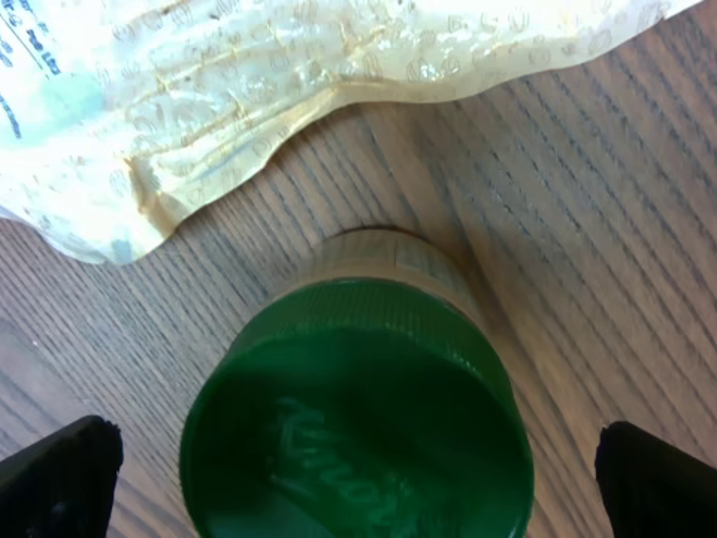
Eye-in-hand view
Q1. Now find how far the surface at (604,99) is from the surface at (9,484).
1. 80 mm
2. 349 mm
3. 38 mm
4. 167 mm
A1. 4

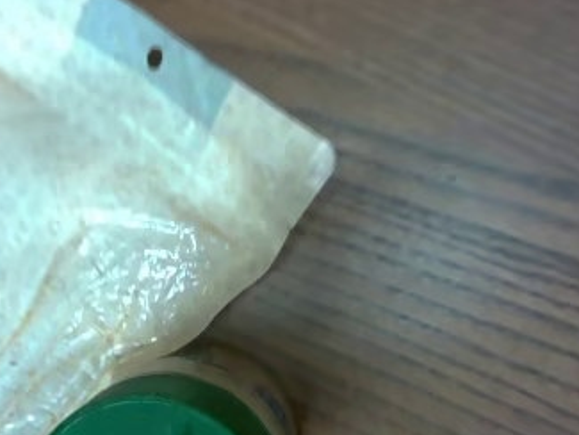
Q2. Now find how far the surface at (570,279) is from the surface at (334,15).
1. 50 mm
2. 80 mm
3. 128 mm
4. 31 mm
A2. 3

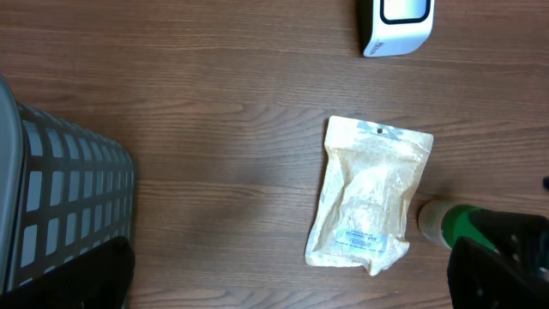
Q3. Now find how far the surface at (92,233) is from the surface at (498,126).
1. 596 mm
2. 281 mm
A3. 1

